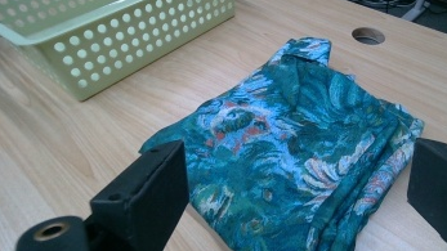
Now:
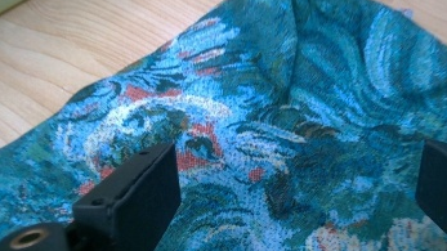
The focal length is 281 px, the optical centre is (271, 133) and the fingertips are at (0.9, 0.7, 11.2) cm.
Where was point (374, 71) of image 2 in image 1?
[333, 98]
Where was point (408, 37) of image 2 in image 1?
[347, 85]
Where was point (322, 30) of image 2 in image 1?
[311, 81]
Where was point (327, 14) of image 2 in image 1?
[313, 75]
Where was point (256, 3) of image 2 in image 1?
[280, 69]
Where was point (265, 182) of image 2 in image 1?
[287, 140]
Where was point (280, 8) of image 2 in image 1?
[291, 71]
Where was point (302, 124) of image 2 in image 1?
[302, 120]
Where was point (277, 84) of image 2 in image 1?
[291, 103]
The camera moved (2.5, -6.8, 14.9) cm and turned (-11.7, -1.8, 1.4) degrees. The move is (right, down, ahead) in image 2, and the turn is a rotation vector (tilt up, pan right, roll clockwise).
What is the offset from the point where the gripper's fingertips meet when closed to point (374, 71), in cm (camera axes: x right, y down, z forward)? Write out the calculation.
Match in image 1: (333, 98)
Lens distortion: small
Corrected for the turn = (333, 98) rotated by (11.7, 1.8, -1.4) degrees = (344, 35)
Disparity in y = 35 - 71 = -36 px
Pixels from centre = 35 - 133 = -98 px
Depth = (focal length × move down - pixels from centre × move ahead) / disparity = (281 × (-6.8) - (-98) × 14.9) / (-36) = (-1910.8 - (-1460.2)) / (-36) = -450.6 / (-36) = 12.5 cm
Right of the camera = (x - centre x) × depth / focal length = (374 - 271) × 12.5 / 281 = 4.6 cm
Down from the camera = (y - centre y) × depth / focal length = (71 - 133) × 12.5 / 281 = -2.8 cm
Offset = (right, down, depth) - fingertips = (4.6, -2.8, 12.5) - (0.9, 0.7, 11.2) = (3.7, -3.5, 1.3) cm
Between the fingers? no
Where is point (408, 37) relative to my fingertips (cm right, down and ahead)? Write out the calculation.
Match in image 1: (347, 85)
Lens distortion: small
Corrected for the turn = (347, 85) rotated by (11.7, 1.8, -1.4) degrees = (359, 20)
Disparity in x = 359 - 408 = -49 px
Pixels from centre = 359 - 271 = 88 px
Depth = (focal length × move right - pixels from centre × move ahead) / disparity = (281 × 2.5 - 88 × 14.9) / (-49) = (702.5 - 1311.2) / (-49) = -608.7 / (-49) = 12.4 cm
Right of the camera = (x - centre x) × depth / focal length = (408 - 271) × 12.4 / 281 = 6.0 cm
Down from the camera = (y - centre y) × depth / focal length = (37 - 133) × 12.4 / 281 = -4.2 cm
Offset = (right, down, depth) - fingertips = (6.0, -4.2, 12.4) - (0.9, 0.7, 11.2) = (5.1, -4.9, 1.2) cm
Between the fingers? no
